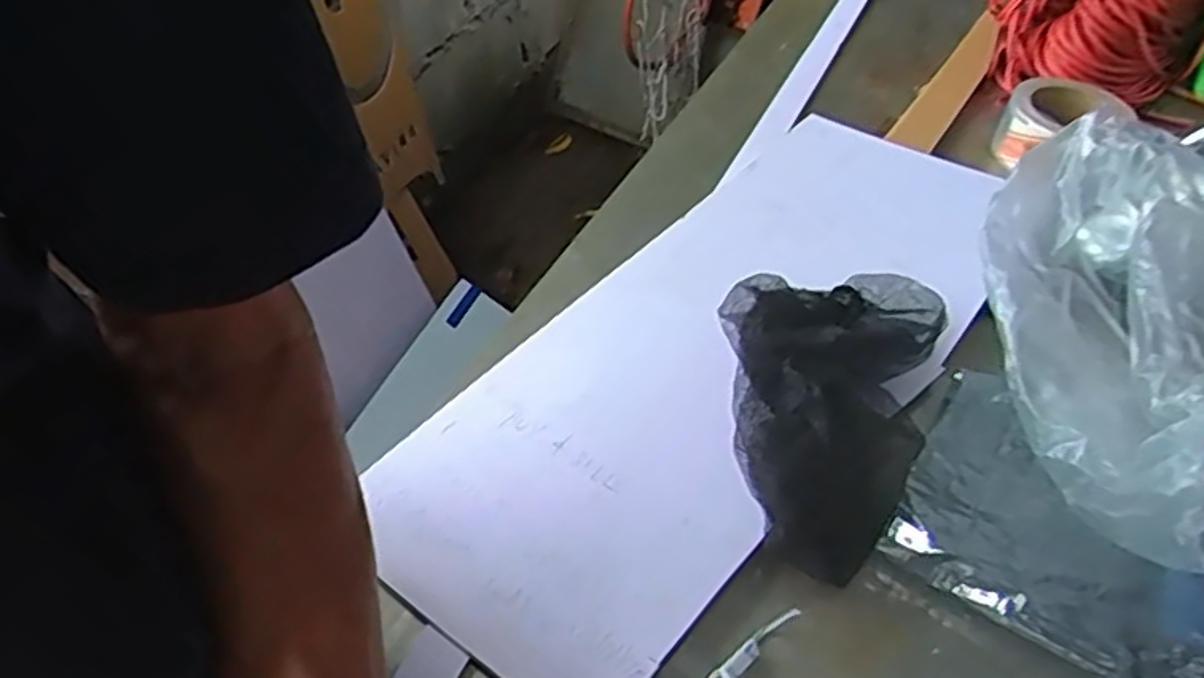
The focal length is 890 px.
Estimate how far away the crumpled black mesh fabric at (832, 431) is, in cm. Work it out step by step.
Edge pixels: (838, 285), (838, 586)
Real size: about 18.4 cm
Size in pixels = 586 - 285 = 301 px
Distance = focal length * real size / size in pixels = 890 * 18.4 / 301 = 54.4 cm
